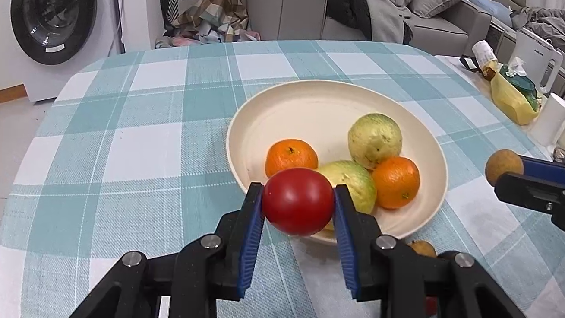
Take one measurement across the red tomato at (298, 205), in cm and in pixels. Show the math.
True span ≈ 3.1 cm
Edge pixels: (298, 167), (298, 234)
Apparent span = 234 - 167 = 67 px
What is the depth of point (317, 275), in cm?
18.0
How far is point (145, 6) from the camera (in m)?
0.984
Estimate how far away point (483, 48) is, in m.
0.783
